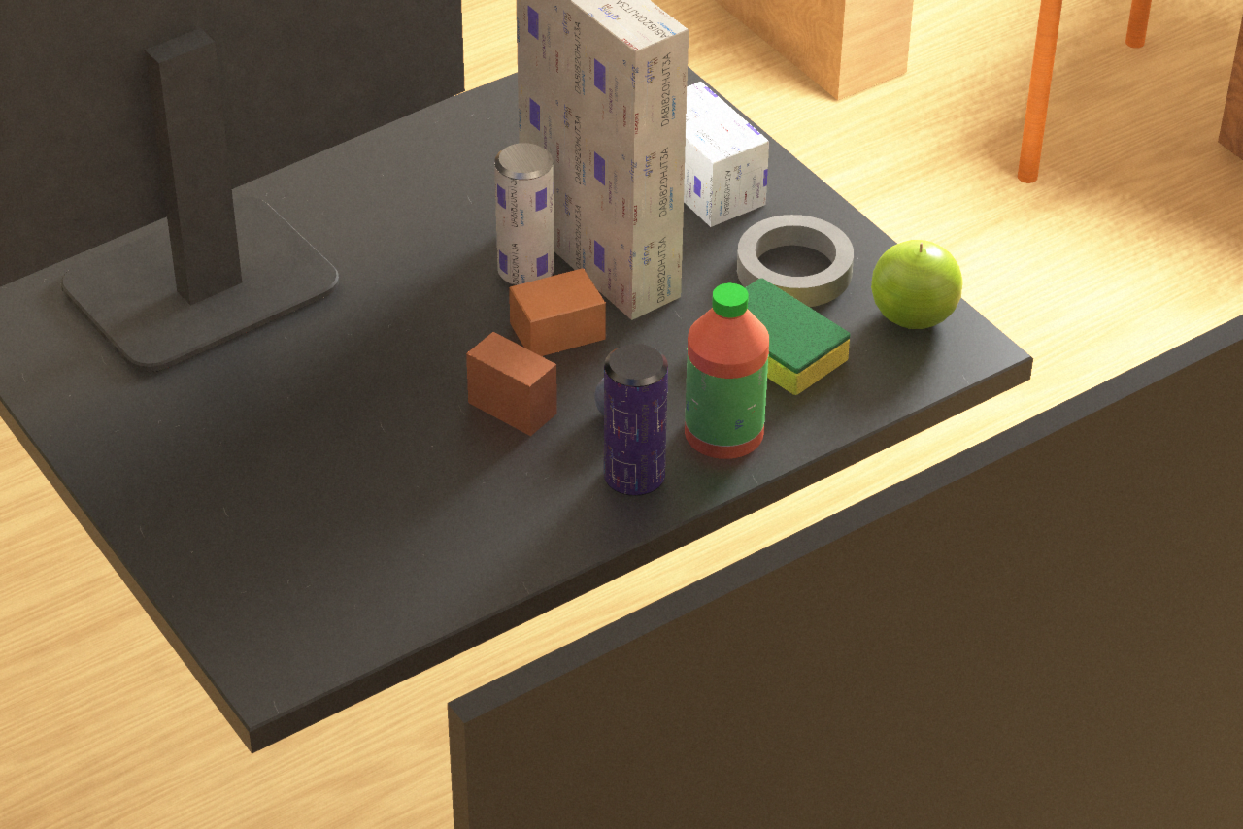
(1) Depth of the bottle @ x=726, y=377 from the viewer (m)? Leave out the unit.
Solution: 2.29
(2) If I'm looking through this camera, how far away is the point at x=1233, y=634 (m)? Leave out the unit.
Solution: 2.19
(3) How far away from the viewer does the point at x=649, y=180 sit (m)? Leave out the unit.
Solution: 2.39
(4) Under 3 meters from the camera, the can @ x=635, y=418? (Y/N)
Solution: Y.
(5) how far away is the sponge @ x=796, y=338 from the camera in this shot
(in m) Leave out the unit.
Solution: 2.42
(6) Is the camera more than 5 meters away from the point at x=112, y=193? (Y/N)
Solution: N.
